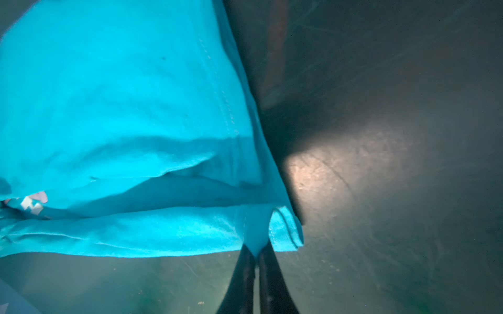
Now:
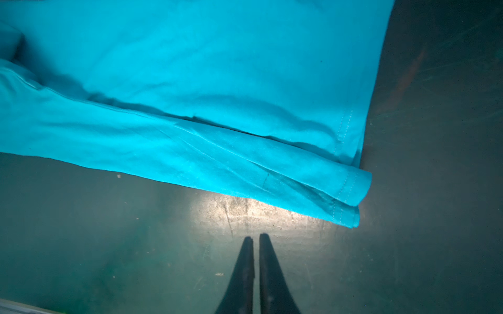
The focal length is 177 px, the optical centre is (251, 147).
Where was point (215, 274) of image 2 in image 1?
[198, 303]
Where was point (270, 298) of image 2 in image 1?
on the gripper
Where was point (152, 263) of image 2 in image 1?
[147, 300]
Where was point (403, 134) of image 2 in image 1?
[310, 110]
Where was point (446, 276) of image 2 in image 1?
[443, 273]
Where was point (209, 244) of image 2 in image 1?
[178, 280]
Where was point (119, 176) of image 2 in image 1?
hidden
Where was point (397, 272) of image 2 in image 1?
[375, 277]
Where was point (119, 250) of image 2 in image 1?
[120, 294]
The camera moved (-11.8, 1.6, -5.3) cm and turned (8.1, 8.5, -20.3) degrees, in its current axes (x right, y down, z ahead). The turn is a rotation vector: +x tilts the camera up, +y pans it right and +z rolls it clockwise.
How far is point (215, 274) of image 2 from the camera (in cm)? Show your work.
Same point in image 1: (198, 303)
Lens distortion: small, but non-square pixels can throw off triangulation
Depth ≈ 23.8 cm
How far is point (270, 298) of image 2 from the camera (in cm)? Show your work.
Same point in image 1: it moves with the camera, so can't triangulate
Depth ≈ 5.8 cm
